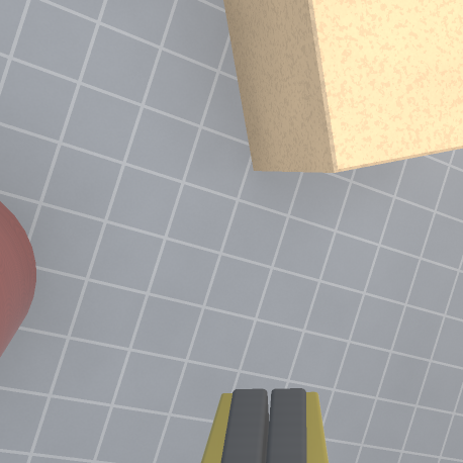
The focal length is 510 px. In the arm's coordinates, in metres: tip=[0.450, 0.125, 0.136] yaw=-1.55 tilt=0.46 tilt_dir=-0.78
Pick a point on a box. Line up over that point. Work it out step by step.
Box: at (384, 67)
Going straight down, the gripper lands at: (207, 319)
Error right in the picture ≈ 0.034 m
Error up in the picture ≈ 0.086 m
Picture right, in the arm's axes = (cos(yaw), sin(yaw)) = (cos(-1.55), sin(-1.55)) = (0.021, -1.000)
Picture up, in the arm's axes = (-sin(yaw), cos(yaw)) = (1.000, 0.021)
Move = error right * picture right + error up * picture up = 0.034 * (0.021, -1.000) + 0.086 * (1.000, 0.021) = (0.087, -0.032) m
Goal = tip + move = (0.450, 0.125) + (0.087, -0.032) = (0.537, 0.093) m
Distance to move = sqrt(0.087^2 + (-0.032)^2) = 0.093 m
Lined up already (within 0.02 m)? 0.093 >= 0.02, so no
